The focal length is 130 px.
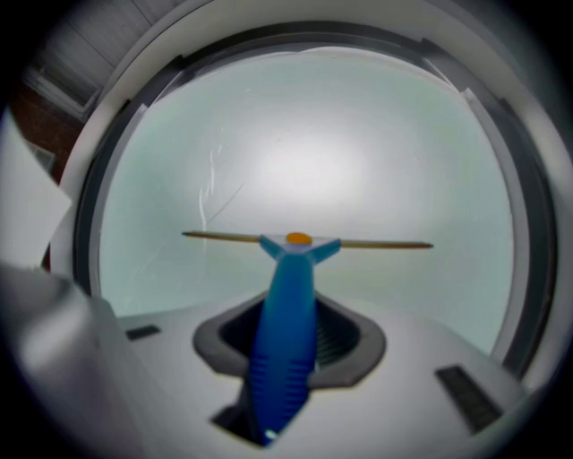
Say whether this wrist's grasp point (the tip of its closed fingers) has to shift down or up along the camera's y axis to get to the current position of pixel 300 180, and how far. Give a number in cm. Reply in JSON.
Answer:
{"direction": "up", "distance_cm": 12.0}

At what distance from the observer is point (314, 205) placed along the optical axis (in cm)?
18.2

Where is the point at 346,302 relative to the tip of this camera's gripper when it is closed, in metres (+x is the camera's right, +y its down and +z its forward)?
(0.084, 0.049, 0.051)

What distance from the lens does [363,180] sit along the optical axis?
0.18m

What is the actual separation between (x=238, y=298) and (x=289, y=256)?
0.430ft

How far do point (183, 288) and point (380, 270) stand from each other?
317mm

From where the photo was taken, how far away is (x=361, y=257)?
0.537 feet

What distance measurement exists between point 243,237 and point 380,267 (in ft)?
0.65

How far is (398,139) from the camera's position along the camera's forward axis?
7.07 inches

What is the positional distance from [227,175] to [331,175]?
0.17 meters

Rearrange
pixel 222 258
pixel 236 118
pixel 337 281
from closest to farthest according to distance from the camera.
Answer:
pixel 337 281 < pixel 222 258 < pixel 236 118

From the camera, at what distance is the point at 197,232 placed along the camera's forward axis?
0.20m

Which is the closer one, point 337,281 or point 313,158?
point 337,281

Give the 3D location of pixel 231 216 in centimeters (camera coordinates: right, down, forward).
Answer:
(-8.9, -1.5, 19.7)

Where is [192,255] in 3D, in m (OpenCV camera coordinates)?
(-0.164, 0.049, 0.198)

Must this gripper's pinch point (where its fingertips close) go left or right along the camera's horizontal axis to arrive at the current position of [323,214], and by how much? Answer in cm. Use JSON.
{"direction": "right", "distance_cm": 5.4}

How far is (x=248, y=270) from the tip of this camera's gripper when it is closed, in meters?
0.09

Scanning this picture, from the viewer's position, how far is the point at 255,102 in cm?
23.5

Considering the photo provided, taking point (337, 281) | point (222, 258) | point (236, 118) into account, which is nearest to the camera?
point (337, 281)

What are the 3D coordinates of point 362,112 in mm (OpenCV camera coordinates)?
(142, -222, 197)

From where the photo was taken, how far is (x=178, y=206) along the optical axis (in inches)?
8.61

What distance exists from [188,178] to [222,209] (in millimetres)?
120

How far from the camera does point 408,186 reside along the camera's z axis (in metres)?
0.17

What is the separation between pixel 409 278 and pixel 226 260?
0.893ft

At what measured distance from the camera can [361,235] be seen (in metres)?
0.17

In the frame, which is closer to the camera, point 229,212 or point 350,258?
point 350,258

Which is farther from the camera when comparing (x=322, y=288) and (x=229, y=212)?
(x=229, y=212)
